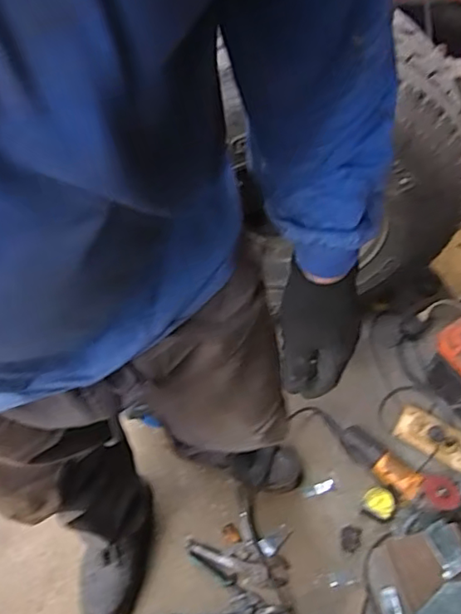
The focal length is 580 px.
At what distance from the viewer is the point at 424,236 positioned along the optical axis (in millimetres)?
1202

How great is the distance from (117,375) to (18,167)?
30.3 cm

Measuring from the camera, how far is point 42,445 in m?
0.608

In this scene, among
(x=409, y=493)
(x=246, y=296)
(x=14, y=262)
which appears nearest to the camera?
(x=14, y=262)

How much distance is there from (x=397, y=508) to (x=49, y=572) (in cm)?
74.9

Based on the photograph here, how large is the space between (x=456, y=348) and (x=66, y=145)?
3.873ft

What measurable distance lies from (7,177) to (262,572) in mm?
1101

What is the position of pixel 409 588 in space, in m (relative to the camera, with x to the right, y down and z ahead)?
(0.309, 0.486, 0.961)

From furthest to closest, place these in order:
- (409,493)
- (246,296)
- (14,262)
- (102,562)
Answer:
(409,493)
(102,562)
(246,296)
(14,262)

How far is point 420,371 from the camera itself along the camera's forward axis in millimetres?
1446

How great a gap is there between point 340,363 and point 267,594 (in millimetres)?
768

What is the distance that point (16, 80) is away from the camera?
0.695 feet

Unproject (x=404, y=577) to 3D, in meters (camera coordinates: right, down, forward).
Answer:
(0.306, 0.476, 0.983)

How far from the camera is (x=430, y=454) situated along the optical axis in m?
1.302

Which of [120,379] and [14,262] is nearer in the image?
[14,262]

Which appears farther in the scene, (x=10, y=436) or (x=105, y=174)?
(x=10, y=436)

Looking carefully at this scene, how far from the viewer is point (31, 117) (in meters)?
0.227

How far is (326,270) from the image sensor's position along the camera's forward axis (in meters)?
0.525

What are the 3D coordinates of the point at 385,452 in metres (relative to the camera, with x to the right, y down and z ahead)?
(0.348, 0.326, 1.271)

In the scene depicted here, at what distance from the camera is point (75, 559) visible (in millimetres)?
1192

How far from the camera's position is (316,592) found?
1.166m

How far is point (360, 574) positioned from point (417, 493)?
0.210 meters

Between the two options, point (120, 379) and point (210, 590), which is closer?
point (120, 379)
